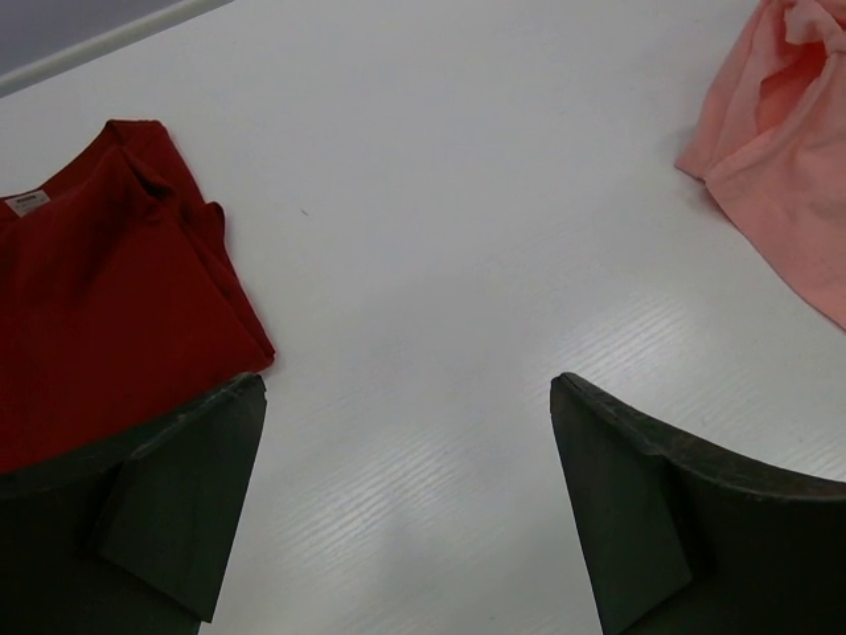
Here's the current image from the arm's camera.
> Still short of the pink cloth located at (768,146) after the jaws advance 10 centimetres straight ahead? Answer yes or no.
yes
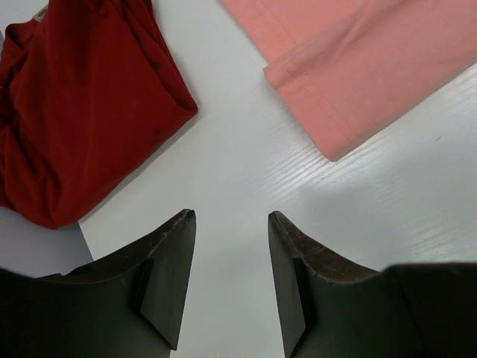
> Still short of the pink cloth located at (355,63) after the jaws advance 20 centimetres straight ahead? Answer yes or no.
no
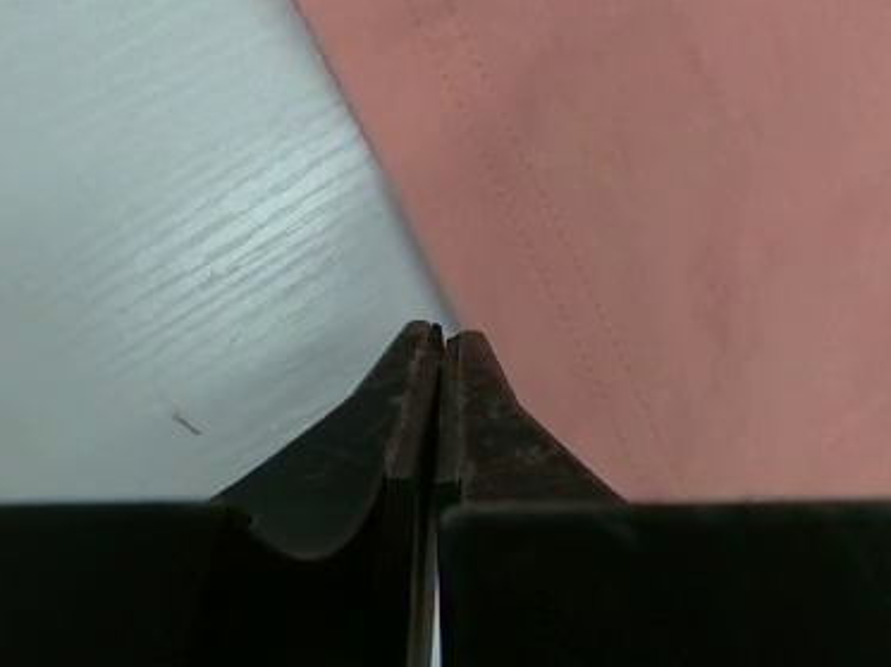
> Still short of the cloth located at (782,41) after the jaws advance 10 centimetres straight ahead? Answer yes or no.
no
